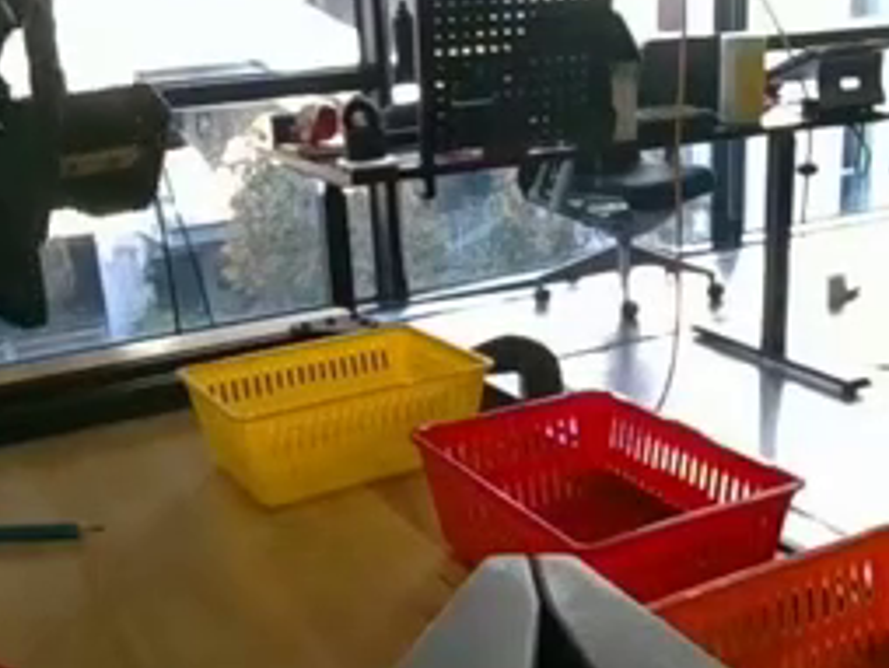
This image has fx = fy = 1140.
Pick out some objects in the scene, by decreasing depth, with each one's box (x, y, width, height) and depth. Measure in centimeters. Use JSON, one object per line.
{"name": "yellow plastic basket", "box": [182, 329, 308, 178], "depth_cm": 58.7}
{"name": "red plastic basket", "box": [416, 392, 386, 210], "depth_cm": 55.5}

